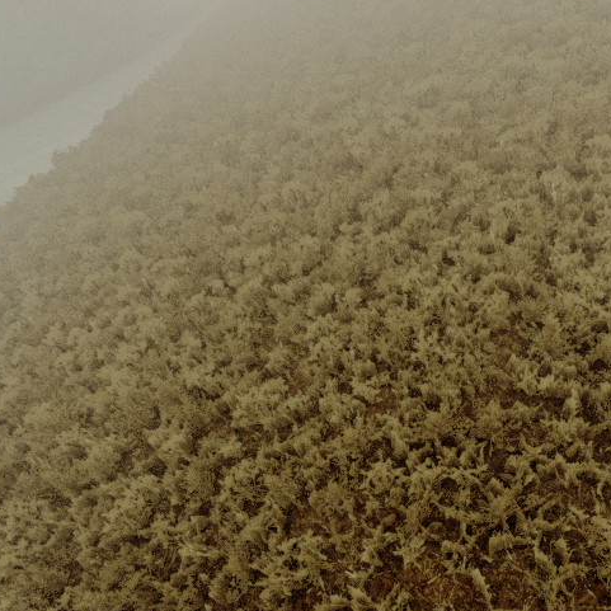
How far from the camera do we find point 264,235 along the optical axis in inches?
377

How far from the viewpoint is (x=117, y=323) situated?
8.91m

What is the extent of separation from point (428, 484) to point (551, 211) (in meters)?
5.58

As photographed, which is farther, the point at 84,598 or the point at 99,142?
the point at 99,142

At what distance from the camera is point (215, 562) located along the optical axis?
16.2 feet

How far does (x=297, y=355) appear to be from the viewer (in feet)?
22.2

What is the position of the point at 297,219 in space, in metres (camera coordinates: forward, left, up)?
(8.76, 0.14, 1.82)

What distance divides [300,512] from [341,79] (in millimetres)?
14749

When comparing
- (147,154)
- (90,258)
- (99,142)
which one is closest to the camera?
(90,258)

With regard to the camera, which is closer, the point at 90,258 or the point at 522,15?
the point at 90,258

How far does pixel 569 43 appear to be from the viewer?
36.9 ft

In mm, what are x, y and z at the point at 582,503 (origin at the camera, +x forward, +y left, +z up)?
(3949, -2883, -2063)

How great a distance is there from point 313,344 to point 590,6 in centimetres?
1432

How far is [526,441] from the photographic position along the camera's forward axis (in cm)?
458

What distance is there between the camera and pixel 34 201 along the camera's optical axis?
56.3 ft

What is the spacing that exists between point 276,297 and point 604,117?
25.5ft

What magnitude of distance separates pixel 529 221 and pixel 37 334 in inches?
419

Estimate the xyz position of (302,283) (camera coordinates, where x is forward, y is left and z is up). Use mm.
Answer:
(7901, 28, 402)

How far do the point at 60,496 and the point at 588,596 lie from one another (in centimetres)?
719

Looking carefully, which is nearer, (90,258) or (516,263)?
(516,263)

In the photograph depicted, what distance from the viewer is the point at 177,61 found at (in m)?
32.5

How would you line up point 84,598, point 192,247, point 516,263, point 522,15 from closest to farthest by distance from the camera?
point 84,598 < point 516,263 < point 192,247 < point 522,15
